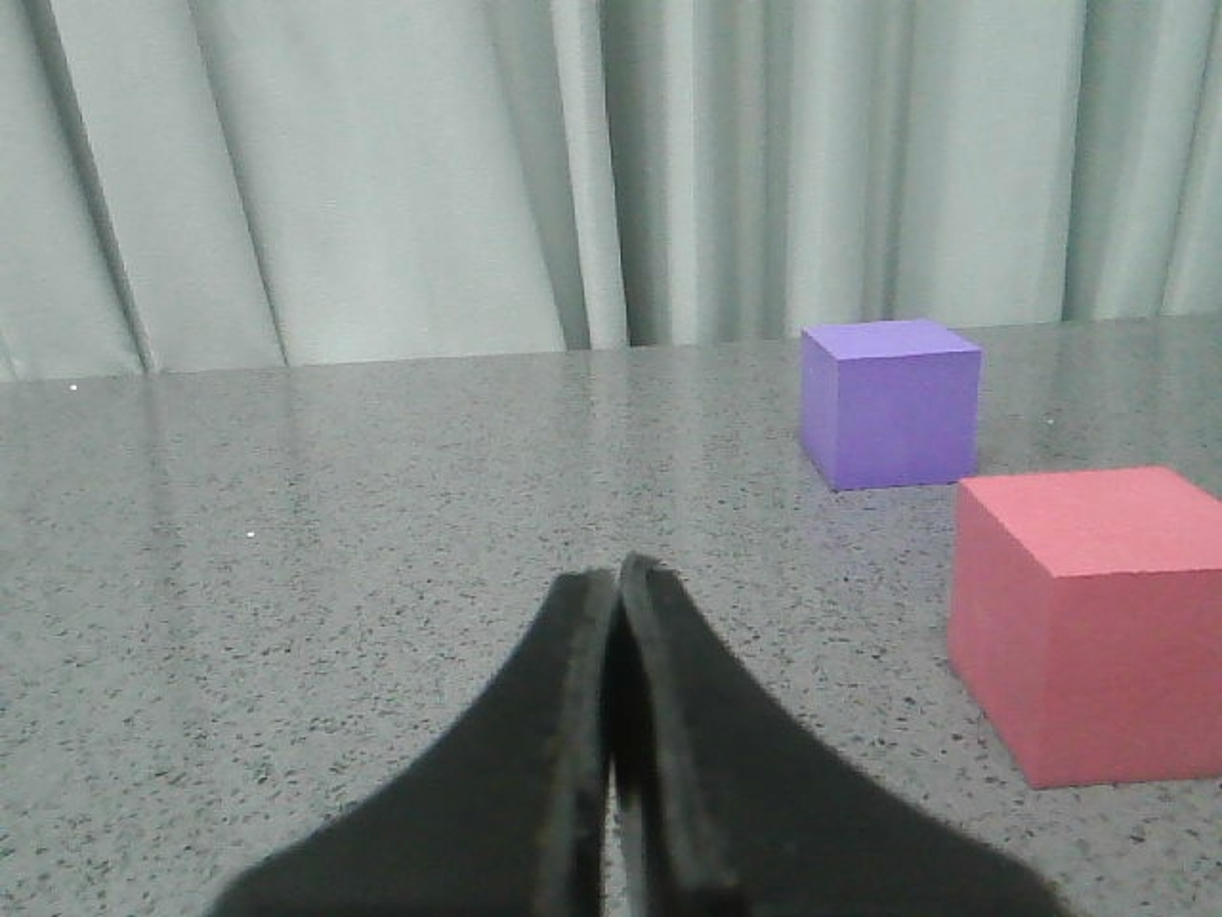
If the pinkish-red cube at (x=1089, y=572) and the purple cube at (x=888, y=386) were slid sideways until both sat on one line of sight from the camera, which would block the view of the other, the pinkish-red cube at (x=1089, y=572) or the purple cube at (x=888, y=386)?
the pinkish-red cube

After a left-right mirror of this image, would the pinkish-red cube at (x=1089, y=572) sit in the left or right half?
left

